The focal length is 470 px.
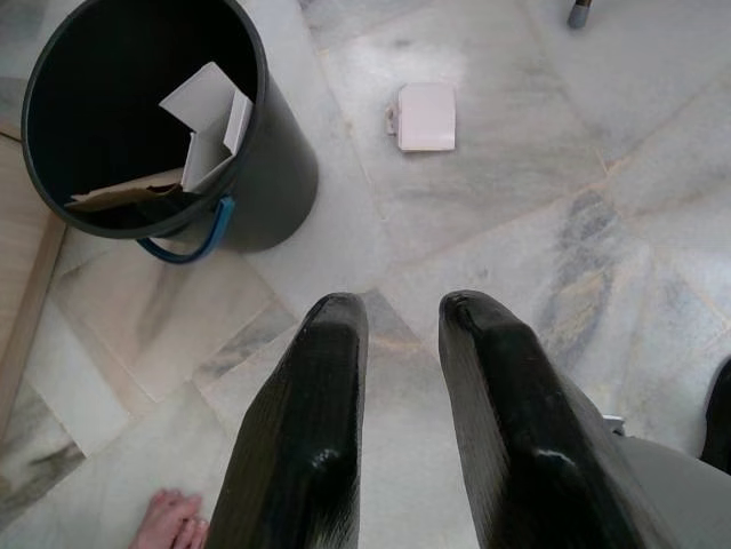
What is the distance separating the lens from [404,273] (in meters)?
0.703

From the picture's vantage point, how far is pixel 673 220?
640 millimetres

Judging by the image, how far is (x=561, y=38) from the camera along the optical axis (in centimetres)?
69.7

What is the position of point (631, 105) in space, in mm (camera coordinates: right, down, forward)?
(372, -244, 668)

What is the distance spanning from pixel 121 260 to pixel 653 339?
2.746 feet

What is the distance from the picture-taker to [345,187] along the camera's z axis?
0.736 m

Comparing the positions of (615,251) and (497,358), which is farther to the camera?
(615,251)

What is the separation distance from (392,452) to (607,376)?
314 millimetres

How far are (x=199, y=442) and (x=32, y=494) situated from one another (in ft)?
1.063

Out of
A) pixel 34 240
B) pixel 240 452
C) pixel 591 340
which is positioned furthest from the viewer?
pixel 34 240

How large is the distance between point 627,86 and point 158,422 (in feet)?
2.897

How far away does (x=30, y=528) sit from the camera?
31.18 inches

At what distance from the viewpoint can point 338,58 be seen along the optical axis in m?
0.763

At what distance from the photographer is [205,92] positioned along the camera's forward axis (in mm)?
409

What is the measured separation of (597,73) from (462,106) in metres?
0.199

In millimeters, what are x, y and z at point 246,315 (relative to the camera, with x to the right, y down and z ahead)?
(-198, 62, 750)

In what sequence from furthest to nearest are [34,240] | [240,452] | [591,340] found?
[34,240] → [591,340] → [240,452]

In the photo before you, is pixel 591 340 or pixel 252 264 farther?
pixel 252 264

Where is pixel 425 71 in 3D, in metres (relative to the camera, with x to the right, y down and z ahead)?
(0.086, -0.320, 0.732)

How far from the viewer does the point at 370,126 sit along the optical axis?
0.739 meters

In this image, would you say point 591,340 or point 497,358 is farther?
point 591,340

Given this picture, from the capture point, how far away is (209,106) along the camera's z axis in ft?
1.379

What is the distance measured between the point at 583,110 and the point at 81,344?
0.892m
